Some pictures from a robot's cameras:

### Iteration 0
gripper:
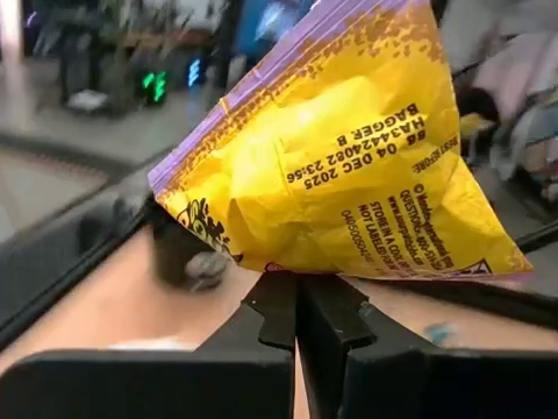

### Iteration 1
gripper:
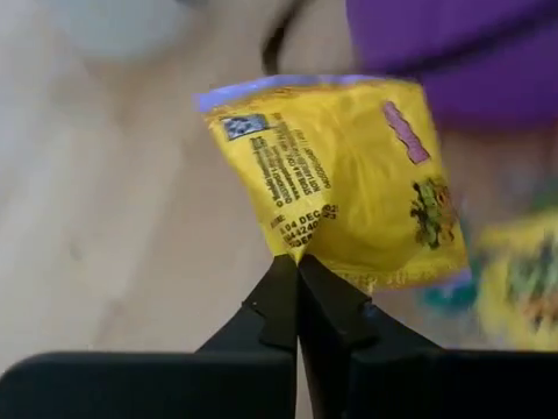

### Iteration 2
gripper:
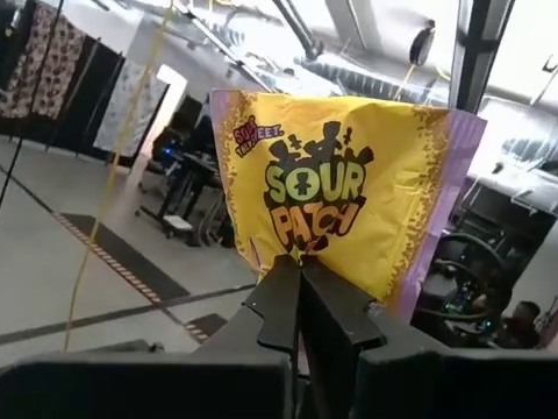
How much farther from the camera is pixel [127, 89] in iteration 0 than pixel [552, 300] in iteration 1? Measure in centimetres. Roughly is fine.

451cm

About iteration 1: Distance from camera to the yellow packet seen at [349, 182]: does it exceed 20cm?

no

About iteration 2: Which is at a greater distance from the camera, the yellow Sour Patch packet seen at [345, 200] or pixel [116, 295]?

pixel [116, 295]

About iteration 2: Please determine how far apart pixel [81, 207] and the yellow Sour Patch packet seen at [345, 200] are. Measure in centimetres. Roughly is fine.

441cm

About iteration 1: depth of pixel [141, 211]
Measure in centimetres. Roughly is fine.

21cm

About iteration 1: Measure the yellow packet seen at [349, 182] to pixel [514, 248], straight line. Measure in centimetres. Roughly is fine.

11cm

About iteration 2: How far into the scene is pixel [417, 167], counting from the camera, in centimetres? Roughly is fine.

10cm

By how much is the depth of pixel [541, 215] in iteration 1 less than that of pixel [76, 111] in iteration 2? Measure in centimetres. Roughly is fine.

498cm

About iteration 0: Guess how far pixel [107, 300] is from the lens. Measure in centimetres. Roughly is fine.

49cm

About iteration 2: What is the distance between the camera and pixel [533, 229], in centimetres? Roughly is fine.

433cm

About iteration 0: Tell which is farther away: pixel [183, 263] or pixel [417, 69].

pixel [183, 263]

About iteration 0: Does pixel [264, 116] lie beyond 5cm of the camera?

yes

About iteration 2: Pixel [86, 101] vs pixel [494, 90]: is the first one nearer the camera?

no

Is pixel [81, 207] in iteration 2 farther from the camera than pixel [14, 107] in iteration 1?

yes

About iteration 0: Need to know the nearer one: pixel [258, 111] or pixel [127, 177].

pixel [258, 111]

